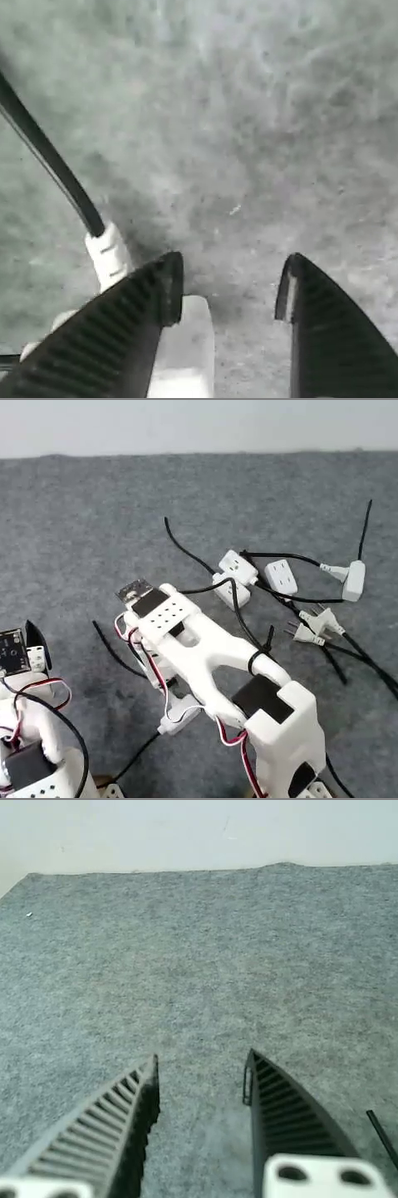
<question>What's the spatial distance between point 252,223 and point 149,175 in meters?</question>
<answer>Straight-line distance, point 252,223 to point 149,175: 0.032 m.</answer>
<question>Work out how far point 149,175 is from the camera's viewpoint. I need it in meters.</question>
<answer>The z-distance from the camera to point 149,175 is 0.118 m.</answer>
<question>What's the 3D distance point 344,154 to point 237,126 in meters?</question>
<answer>Point 344,154 and point 237,126 are 0.028 m apart.</answer>
